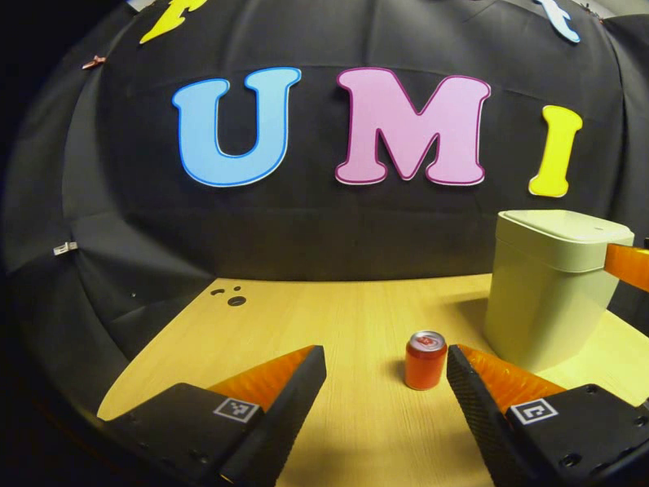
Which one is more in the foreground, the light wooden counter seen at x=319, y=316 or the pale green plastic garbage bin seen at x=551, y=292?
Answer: pale green plastic garbage bin
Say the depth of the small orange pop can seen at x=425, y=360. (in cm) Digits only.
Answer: 31.5
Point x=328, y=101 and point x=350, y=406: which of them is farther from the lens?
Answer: point x=328, y=101
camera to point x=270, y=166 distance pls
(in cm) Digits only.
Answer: 58.6
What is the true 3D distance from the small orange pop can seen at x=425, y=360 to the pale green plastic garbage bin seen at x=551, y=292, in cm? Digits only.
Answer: 20.8
